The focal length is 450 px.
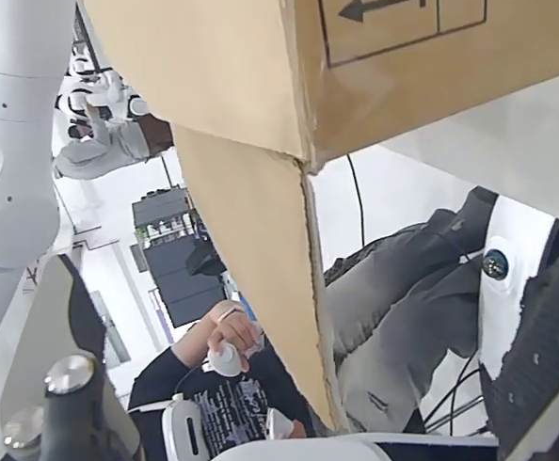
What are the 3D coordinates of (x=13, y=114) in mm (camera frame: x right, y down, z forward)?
(-277, -119, 478)

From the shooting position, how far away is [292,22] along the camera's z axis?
0.300 feet

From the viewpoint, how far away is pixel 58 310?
100mm

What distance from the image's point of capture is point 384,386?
840mm

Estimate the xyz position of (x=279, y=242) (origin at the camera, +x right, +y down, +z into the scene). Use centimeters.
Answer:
(-0.1, 0.5, 15.9)

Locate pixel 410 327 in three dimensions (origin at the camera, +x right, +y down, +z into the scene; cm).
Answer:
(23.4, 18.0, 80.4)

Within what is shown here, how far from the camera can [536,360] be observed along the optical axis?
80 mm

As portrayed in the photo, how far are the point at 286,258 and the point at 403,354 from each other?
0.728 metres

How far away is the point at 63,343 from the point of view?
3.67 inches

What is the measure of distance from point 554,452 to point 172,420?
1.061 meters

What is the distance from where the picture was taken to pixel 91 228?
6258 millimetres

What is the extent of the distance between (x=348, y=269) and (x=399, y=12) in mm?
925

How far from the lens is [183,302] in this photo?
16.778 ft

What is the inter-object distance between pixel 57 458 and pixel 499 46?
135mm

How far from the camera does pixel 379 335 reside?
2.802 feet

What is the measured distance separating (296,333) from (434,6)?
125 mm

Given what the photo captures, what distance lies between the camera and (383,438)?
523mm
